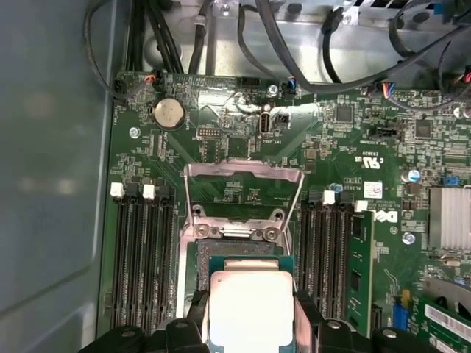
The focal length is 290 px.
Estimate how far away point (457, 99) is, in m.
0.194
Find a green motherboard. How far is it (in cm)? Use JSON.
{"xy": [354, 146], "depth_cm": 20.6}
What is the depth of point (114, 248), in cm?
19.6
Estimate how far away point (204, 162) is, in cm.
20.3
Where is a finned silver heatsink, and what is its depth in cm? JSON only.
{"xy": [450, 202], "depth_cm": 19.4}
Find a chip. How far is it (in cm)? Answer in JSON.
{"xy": [344, 110], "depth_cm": 20.7}
